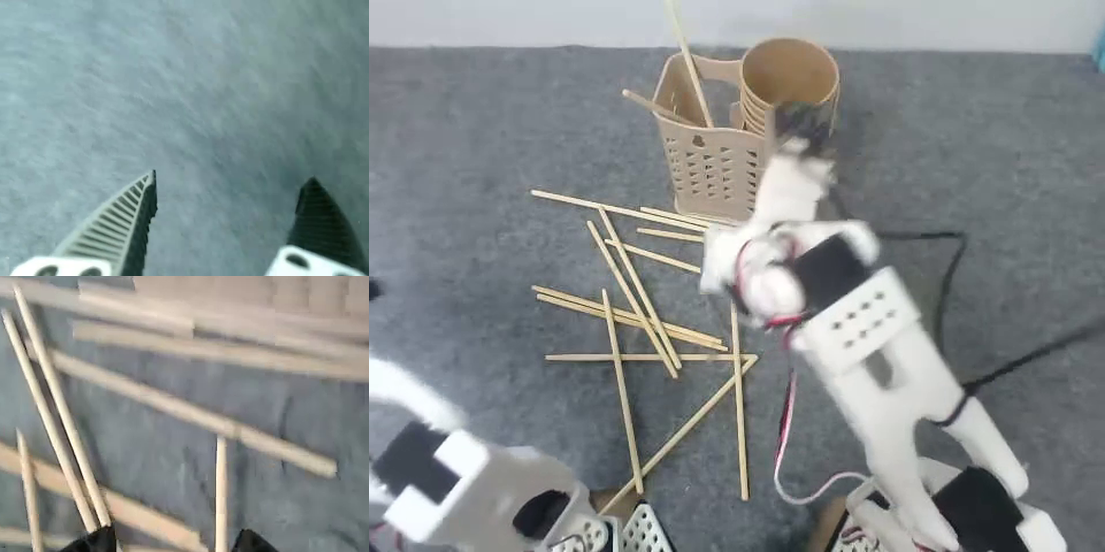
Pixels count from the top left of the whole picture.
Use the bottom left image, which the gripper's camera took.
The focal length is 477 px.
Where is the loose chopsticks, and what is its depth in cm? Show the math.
Position in the image: (183, 411)
Opposite edges: (54, 358), (336, 471)
Size in pixels = sqrt((336 - 54)^2 + (471 - 358)^2) = 304 px
Actual size ≈ 17.1 cm
Distance = focal length * actual size / size in pixels = 477 * 17.1 / 304 = 26.8 cm
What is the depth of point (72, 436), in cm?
28.4
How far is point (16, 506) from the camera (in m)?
0.302
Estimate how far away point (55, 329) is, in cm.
29.0
